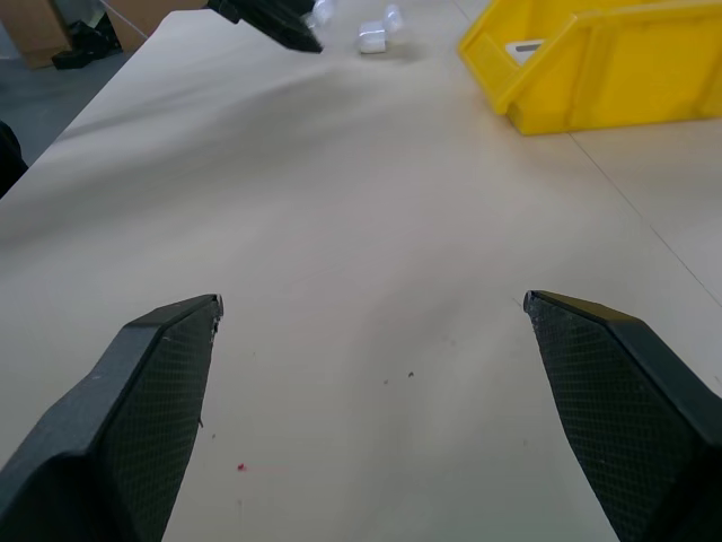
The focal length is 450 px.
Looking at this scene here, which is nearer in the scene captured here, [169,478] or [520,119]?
[169,478]

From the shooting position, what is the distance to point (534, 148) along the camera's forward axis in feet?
0.988

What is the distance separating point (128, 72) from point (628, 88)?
479 millimetres

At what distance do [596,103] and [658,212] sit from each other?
9.8 cm

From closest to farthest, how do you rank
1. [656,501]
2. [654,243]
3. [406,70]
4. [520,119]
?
[656,501]
[654,243]
[520,119]
[406,70]

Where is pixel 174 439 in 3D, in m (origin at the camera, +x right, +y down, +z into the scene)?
(-0.030, 0.028, 0.073)

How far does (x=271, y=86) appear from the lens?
41.6cm

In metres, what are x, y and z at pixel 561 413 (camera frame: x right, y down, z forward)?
(0.041, 0.029, 0.087)

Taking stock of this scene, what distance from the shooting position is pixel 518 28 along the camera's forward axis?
1.232 feet

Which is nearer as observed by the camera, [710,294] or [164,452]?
[164,452]

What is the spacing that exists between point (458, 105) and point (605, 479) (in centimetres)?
33.9

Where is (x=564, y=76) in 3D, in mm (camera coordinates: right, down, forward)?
(137, -124, 284)

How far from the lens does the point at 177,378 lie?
7.6 centimetres

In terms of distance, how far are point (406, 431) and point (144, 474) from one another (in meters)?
0.113

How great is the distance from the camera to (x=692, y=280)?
0.688ft

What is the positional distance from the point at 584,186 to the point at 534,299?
201 mm

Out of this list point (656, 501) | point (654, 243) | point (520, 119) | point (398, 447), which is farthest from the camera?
point (520, 119)

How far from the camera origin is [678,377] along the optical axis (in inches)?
2.48

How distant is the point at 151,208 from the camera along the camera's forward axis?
0.285 m

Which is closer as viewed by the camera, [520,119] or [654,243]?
[654,243]

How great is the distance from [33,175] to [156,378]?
0.344m

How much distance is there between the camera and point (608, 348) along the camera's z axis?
0.235 ft

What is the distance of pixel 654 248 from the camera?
0.227 meters
